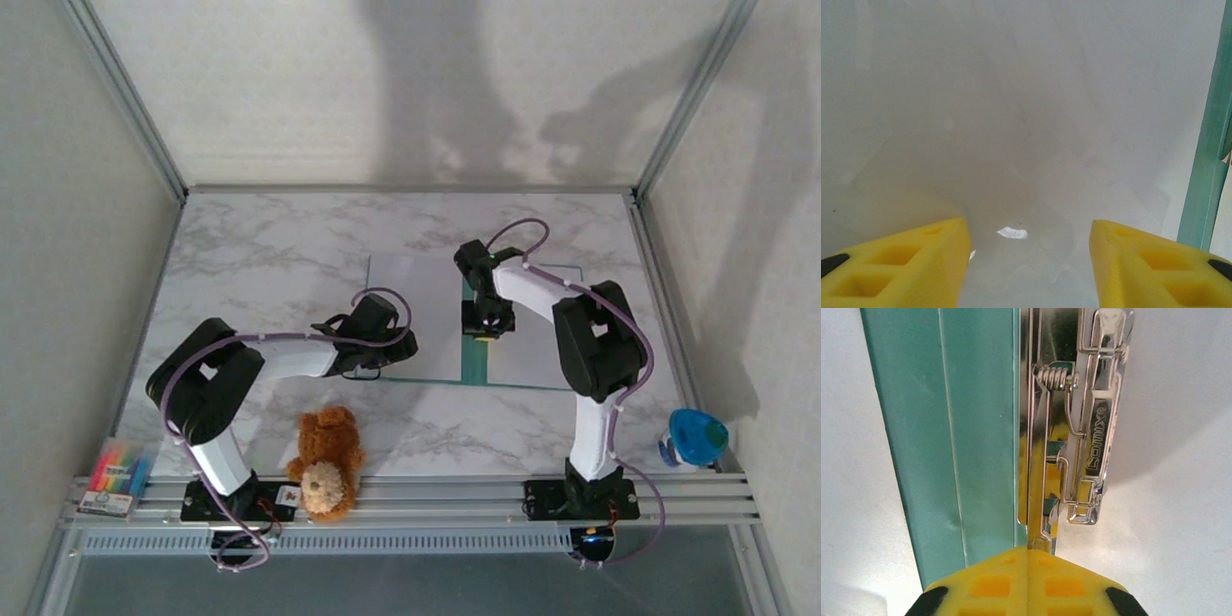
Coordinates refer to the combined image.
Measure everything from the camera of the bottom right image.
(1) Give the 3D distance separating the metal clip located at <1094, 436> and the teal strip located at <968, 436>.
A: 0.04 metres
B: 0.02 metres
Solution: A: 0.04 metres
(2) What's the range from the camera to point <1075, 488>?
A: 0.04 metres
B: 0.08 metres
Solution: B: 0.08 metres
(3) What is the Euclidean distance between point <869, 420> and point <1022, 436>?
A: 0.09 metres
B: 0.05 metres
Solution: B: 0.05 metres
